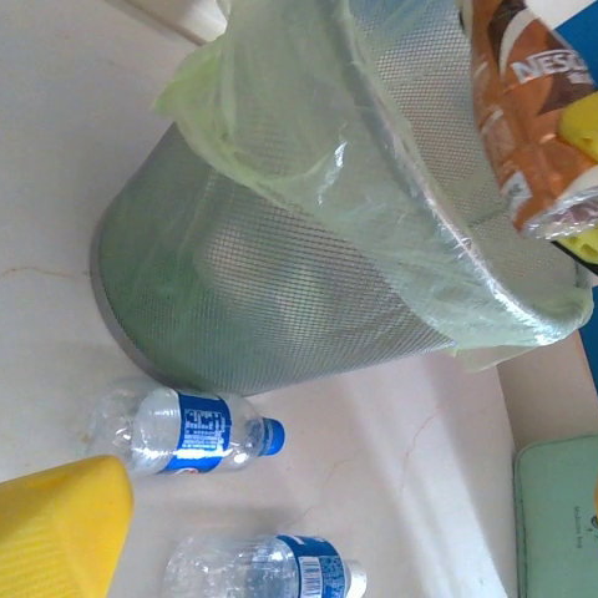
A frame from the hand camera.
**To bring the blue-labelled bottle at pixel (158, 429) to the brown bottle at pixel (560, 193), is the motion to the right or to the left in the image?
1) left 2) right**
2

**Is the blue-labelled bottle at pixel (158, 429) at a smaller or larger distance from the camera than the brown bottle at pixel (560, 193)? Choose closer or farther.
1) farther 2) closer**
1

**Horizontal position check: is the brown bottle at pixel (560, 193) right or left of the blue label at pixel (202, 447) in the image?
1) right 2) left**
1

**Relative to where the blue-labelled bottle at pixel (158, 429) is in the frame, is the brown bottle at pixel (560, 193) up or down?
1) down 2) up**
2

